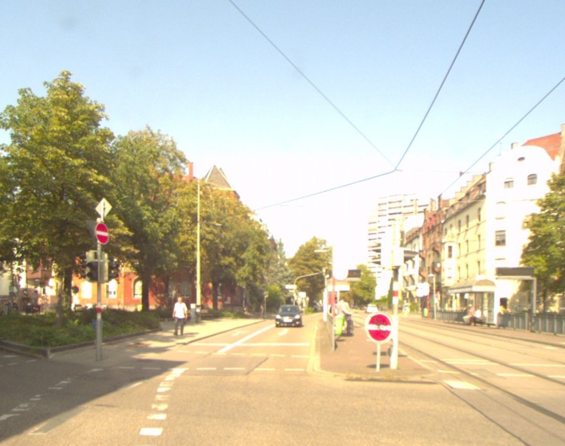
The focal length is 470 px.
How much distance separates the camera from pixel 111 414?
250 inches

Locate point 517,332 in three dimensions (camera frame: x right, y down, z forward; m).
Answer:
(11.73, 5.67, 24.71)

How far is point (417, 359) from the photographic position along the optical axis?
13055 mm

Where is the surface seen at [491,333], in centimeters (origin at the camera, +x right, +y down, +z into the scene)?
(1006, 552, 2369)

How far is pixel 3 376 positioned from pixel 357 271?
59.6 feet

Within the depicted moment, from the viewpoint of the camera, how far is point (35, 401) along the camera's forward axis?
23.6ft

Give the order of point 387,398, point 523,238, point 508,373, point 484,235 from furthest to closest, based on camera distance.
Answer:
point 484,235 → point 523,238 → point 508,373 → point 387,398

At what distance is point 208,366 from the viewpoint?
38.8 ft

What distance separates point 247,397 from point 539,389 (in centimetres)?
557

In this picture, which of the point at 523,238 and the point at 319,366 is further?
the point at 523,238

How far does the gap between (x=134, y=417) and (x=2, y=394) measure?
333cm

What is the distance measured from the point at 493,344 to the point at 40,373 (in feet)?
54.2

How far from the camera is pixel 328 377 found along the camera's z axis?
9547 mm

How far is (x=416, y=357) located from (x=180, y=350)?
804 cm

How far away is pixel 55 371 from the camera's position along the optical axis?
1065 cm

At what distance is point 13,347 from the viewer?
1395 centimetres

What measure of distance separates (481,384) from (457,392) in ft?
4.97

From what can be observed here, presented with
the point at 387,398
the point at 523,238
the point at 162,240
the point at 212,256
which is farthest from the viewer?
the point at 523,238

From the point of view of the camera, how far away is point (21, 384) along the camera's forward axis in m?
8.63

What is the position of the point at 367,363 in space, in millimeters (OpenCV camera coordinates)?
(2141, 3622, 11974)

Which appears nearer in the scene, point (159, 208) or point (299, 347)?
point (299, 347)

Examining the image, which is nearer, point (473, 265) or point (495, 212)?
point (495, 212)

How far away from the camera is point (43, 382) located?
881 cm
